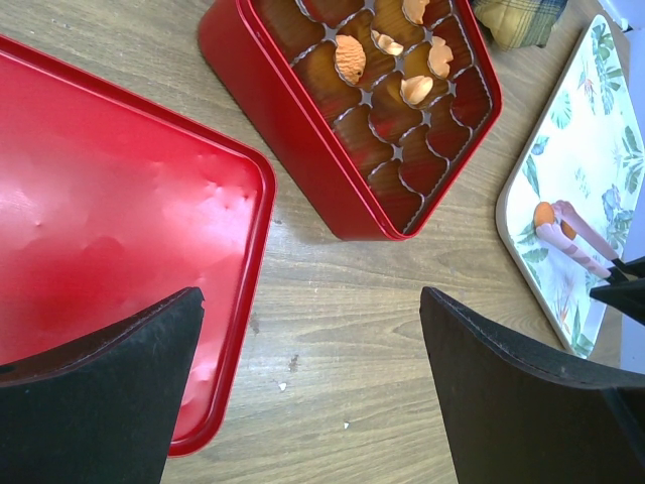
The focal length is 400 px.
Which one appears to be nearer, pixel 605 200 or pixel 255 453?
pixel 255 453

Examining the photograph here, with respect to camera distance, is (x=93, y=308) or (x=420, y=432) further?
(x=420, y=432)

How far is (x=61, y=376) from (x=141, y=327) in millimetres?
32

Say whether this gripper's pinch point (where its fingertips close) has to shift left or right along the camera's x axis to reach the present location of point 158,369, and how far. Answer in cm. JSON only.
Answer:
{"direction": "left", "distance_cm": 4.2}

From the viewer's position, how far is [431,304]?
13.5 cm

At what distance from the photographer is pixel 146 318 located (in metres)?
0.111

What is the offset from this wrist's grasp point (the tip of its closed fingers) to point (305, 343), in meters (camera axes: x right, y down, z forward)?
(-0.007, 0.050, 0.134)

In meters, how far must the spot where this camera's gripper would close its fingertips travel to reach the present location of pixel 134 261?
0.119

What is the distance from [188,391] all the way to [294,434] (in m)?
0.088

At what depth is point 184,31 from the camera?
0.232 meters

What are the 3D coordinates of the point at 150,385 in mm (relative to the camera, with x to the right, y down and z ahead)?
(-48, 39, 109)

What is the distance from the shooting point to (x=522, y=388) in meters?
0.072

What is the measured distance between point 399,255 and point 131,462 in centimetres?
27.3

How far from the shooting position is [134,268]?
215mm

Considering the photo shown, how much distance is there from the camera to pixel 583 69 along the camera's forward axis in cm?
57.1

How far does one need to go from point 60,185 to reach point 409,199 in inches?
8.47

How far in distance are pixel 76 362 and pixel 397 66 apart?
0.864ft

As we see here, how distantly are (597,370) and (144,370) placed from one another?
105mm

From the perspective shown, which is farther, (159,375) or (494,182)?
(494,182)

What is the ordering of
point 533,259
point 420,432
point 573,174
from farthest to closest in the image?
point 573,174, point 533,259, point 420,432

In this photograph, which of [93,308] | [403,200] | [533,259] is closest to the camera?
[93,308]

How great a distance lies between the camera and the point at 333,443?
11.69 inches

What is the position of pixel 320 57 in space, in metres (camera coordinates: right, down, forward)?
(-0.003, -0.117, 0.243)

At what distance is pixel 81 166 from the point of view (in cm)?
20.0

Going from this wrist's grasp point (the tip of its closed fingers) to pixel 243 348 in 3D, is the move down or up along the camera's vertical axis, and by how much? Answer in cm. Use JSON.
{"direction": "down", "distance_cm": 4.7}

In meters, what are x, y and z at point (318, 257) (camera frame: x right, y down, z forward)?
(-0.004, 0.008, 0.290)

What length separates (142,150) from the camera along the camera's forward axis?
21.8 cm
